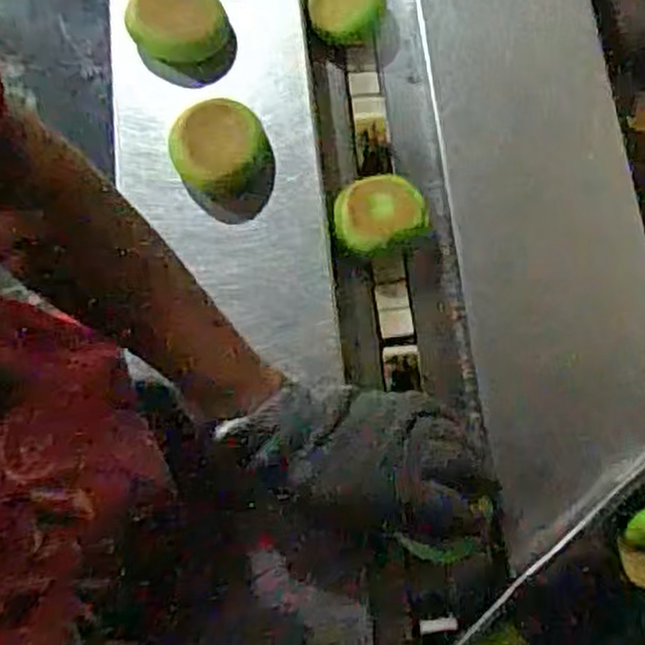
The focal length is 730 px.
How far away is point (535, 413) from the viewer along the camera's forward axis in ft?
1.990

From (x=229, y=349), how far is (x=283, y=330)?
0.307 ft

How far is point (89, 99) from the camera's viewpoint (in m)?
0.822

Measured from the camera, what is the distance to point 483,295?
617mm

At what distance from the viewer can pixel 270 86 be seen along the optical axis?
2.084ft

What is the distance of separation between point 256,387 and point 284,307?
0.355 ft

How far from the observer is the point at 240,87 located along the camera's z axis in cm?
63.9

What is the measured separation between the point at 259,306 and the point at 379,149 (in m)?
0.186

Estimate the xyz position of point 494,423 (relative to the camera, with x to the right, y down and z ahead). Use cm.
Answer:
(14.7, 8.4, 61.4)

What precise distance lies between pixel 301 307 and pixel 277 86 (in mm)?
196

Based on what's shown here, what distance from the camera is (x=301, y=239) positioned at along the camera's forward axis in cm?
61.2

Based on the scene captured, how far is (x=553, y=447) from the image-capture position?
0.598 metres

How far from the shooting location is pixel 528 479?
59.7 cm

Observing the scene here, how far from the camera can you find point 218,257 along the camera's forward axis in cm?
62.1

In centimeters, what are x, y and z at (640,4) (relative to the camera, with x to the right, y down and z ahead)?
(67.8, -68.8, 141.2)

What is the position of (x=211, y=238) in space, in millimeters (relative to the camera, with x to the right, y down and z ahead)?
(-87, -73, 624)
